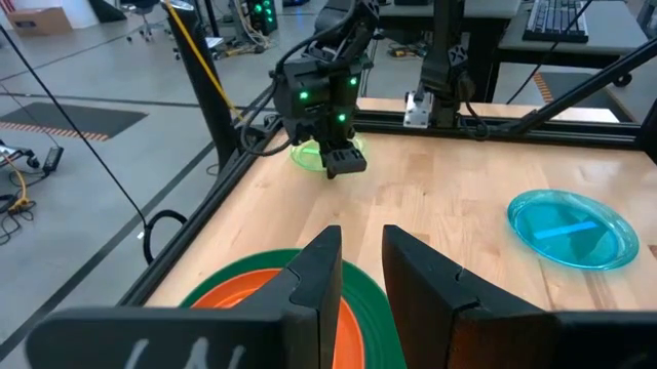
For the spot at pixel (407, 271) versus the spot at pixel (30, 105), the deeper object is the spot at pixel (30, 105).
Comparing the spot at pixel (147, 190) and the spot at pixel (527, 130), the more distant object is the spot at pixel (147, 190).
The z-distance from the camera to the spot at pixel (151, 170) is 2.32 metres.
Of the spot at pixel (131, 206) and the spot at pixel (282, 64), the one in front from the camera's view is the spot at pixel (282, 64).
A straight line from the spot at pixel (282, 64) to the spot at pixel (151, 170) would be 2.23 metres long.
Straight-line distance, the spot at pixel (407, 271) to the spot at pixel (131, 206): 2.31 metres.
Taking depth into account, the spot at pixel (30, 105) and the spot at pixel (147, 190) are 2.52 metres apart.
